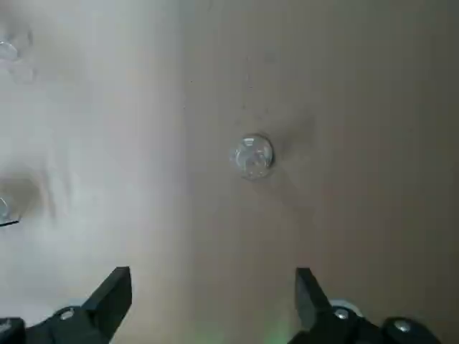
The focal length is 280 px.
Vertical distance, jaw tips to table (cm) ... 44.6
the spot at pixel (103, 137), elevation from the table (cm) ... 0.0
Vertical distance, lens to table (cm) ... 59.1
